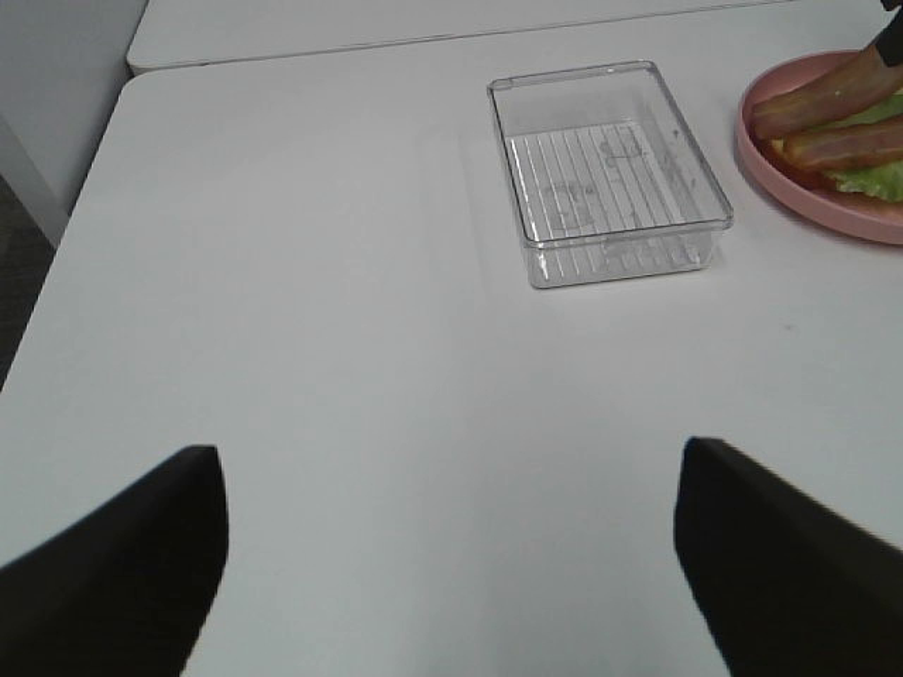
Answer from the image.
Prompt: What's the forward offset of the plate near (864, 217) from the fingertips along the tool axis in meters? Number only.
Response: 0.350

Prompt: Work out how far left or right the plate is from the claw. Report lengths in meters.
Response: right: 0.279

